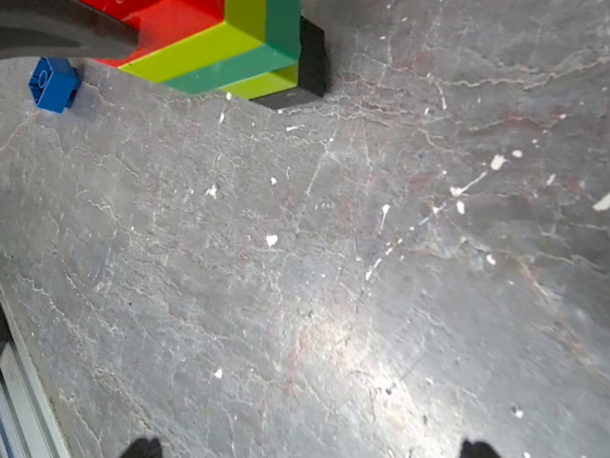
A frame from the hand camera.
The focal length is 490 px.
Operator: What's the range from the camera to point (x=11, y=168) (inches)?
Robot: 18 inches
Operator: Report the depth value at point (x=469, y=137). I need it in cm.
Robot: 19 centimetres
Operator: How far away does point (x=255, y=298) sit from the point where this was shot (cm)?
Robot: 25 centimetres
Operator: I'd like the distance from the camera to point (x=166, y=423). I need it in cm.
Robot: 29 centimetres
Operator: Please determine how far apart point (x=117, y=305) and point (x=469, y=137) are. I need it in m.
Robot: 0.24 metres
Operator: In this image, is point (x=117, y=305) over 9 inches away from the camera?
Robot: yes
